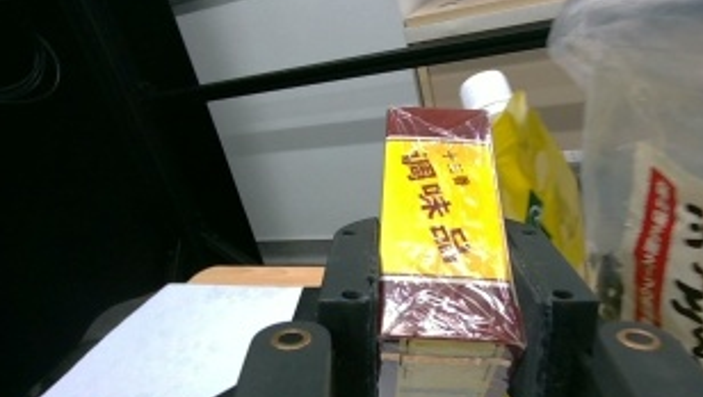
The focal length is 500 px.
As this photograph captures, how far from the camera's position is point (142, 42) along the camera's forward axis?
4.331ft

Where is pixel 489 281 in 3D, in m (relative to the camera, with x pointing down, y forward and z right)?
(0.014, 0.083, 0.024)

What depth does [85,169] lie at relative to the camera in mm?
1368

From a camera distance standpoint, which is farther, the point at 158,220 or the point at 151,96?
the point at 158,220

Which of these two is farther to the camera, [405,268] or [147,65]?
[147,65]

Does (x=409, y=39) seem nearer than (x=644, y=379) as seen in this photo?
No

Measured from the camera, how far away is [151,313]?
1.739ft

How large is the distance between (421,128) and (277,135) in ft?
4.930

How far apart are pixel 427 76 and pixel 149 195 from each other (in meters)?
0.846

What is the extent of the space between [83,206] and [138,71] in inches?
15.13

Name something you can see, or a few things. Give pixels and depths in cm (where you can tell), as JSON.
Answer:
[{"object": "white cap", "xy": [485, 92]}, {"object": "yellow-and-maroon seasoning box", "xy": [446, 252], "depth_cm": 8.8}]

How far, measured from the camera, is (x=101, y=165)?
1.404m

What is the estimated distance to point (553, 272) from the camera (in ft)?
0.268

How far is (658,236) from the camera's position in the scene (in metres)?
0.158

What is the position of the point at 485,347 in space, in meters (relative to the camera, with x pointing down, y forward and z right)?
(0.024, 0.077, 0.021)

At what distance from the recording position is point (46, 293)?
1.312 metres

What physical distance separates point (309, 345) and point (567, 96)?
1.360m

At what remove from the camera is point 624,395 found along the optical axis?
58mm
